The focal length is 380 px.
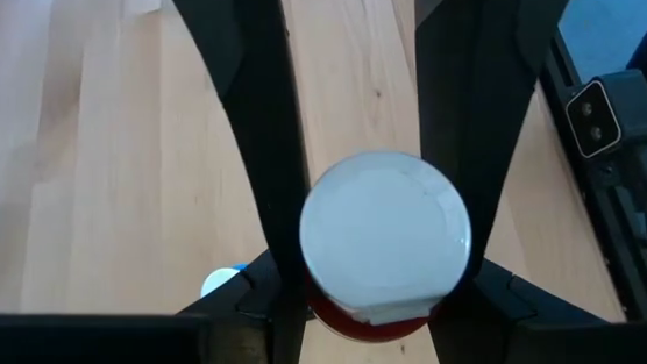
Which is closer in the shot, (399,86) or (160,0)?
(399,86)

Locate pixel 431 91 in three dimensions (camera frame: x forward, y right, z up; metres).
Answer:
(0.075, 0.022, 0.018)

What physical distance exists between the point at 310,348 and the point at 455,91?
259 mm

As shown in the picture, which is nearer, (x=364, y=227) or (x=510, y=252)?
(x=364, y=227)

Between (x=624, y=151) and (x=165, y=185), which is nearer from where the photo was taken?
(x=624, y=151)

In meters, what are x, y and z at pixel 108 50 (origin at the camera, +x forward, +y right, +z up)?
(0.424, -0.244, 0.149)

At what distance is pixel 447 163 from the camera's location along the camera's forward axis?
2.67 inches

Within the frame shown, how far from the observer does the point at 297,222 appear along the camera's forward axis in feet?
0.215

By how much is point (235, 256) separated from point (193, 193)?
0.240 feet

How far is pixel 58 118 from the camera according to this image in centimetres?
41.0

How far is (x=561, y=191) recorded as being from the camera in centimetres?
27.4

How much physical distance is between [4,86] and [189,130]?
27.0 cm

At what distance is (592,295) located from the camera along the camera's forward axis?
0.820 ft

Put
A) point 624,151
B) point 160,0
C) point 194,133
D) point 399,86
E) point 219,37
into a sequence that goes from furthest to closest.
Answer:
point 160,0 → point 194,133 → point 399,86 → point 624,151 → point 219,37

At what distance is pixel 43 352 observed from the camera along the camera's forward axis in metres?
0.036

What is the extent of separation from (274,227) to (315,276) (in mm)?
13

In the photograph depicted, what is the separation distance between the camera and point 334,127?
0.331 m

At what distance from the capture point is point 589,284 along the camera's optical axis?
0.252 metres

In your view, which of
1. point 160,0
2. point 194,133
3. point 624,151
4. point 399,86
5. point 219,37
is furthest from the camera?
point 160,0

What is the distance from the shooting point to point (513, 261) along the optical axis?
0.267 m

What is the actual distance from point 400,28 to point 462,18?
0.313m

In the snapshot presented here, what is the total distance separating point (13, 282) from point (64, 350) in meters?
0.428

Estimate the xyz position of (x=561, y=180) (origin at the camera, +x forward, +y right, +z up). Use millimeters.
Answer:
(276, 177, 1)
